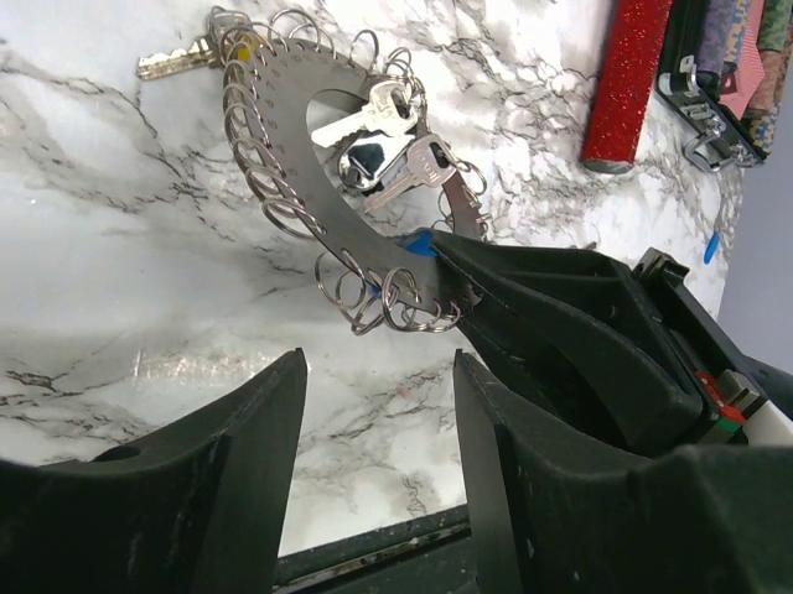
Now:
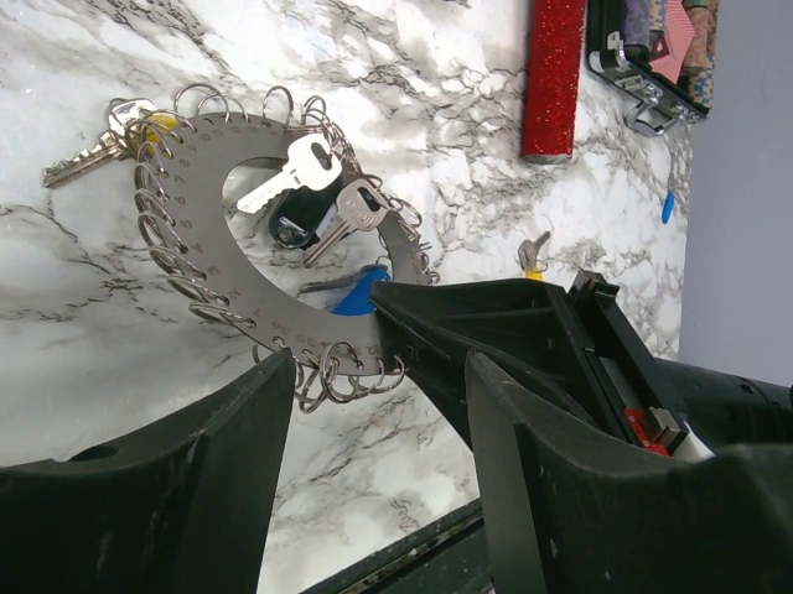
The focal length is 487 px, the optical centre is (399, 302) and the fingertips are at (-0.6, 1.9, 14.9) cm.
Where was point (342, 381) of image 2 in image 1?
[400, 310]
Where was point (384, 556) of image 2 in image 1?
[385, 537]
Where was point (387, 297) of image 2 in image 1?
[450, 244]
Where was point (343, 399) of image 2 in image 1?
[398, 328]
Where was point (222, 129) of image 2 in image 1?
[312, 56]
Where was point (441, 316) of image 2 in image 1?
[504, 270]
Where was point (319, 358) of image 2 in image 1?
[382, 279]
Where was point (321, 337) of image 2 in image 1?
[385, 262]
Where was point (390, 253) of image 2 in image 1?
[451, 214]
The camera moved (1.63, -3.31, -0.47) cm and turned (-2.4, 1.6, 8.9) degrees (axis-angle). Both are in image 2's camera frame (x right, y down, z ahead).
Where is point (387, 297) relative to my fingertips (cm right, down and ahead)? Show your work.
Match in image 1: (450, 244)
Lens distortion: small
With the camera's turn undone = (450, 244) rotated by (2.4, -1.6, -8.9) degrees = (425, 217)
Shift in y = 217 - 297 = -80 px
Pixels from centre = 217 - 302 = -85 px
Depth = (focal length · move down - pixels from centre · move ahead) / shift = (487 · (-3.31) - (-85) · (-0.47)) / (-80) = (-1611.97 - 39.95) / (-80) = -1651.92 / (-80) = 20.6 cm
Right of the camera = (x - centre x) · depth / focal length = (387 - 399) · 20.6 / 487 = -0.5 cm
Down from the camera = (y - centre y) · depth / focal length = (297 - 302) · 20.6 / 487 = -0.2 cm
Offset = (right, down, depth) - fingertips = (-0.5, -0.2, 20.6) - (-0.6, 1.9, 14.9) = (0.1, -2.1, 5.7) cm
Between the fingers? no
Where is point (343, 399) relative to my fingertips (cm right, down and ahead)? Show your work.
Match in image 1: (398, 328)
Lens distortion: small
With the camera's turn undone = (398, 328) rotated by (2.4, -1.6, -8.9) degrees = (387, 309)
Shift in y = 309 - 399 = -90 px
Pixels from centre = 309 - 302 = 7 px
Depth = (focal length · move down - pixels from centre · move ahead) / shift = (487 · (-3.31) - 7 · (-0.47)) / (-90) = (-1611.97 - (-3.29)) / (-90) = -1608.68 / (-90) = 17.9 cm
Right of the camera = (x - centre x) · depth / focal length = (343 - 399) · 17.9 / 487 = -2.1 cm
Down from the camera = (y - centre y) · depth / focal length = (399 - 302) · 17.9 / 487 = 3.6 cm
Offset = (right, down, depth) - fingertips = (-2.1, 3.6, 17.9) - (-0.6, 1.9, 14.9) = (-1.5, 1.7, 3.0) cm
Between the fingers? no
